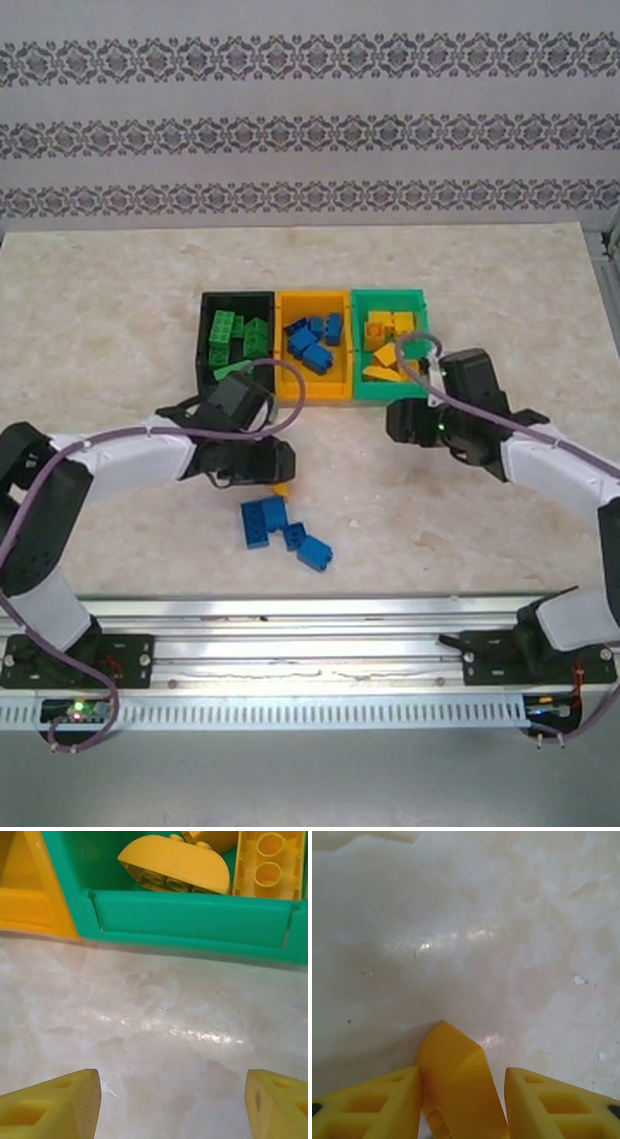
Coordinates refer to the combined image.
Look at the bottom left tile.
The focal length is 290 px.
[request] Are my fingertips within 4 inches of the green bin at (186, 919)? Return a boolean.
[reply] True
